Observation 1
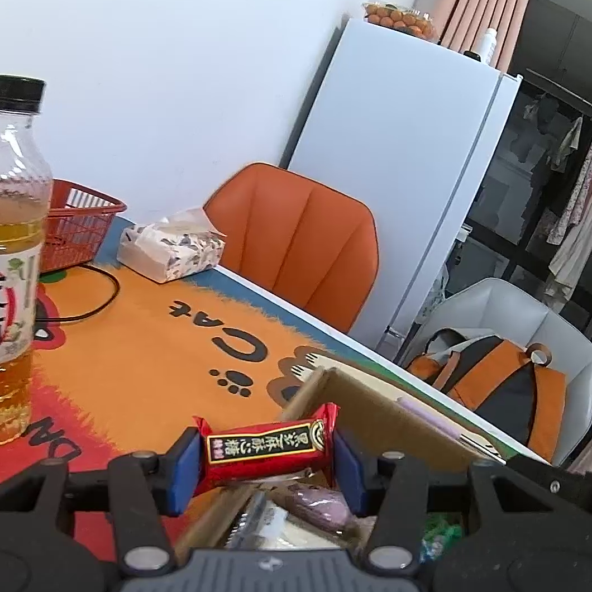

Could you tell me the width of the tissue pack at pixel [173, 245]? Roughly 8.4 centimeters
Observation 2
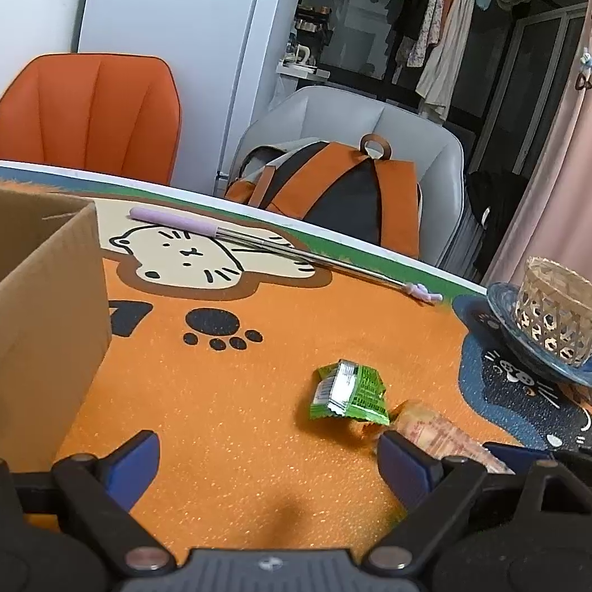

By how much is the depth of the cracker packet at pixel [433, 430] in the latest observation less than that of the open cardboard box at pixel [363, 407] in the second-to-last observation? 5.9 centimeters
